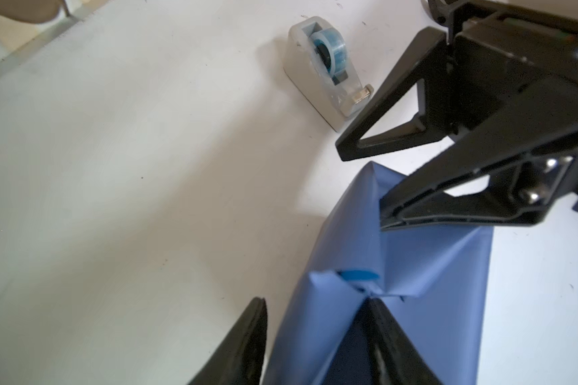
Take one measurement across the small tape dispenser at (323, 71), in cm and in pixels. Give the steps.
Real span: about 6.7 cm
Opposite edges: (301, 91), (347, 51)
Span in pixels = sqrt((347 - 301)^2 + (91 - 51)^2) = 61 px
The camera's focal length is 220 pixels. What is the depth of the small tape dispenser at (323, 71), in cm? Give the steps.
Depth = focal length * real span / span in pixels = 220 * 6.7 / 61 = 24.2 cm
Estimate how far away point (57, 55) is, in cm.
23.7
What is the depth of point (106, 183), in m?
0.211
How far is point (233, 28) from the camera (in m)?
0.290
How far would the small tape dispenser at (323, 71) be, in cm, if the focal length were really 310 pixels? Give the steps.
Depth = focal length * real span / span in pixels = 310 * 6.7 / 61 = 34.0 cm
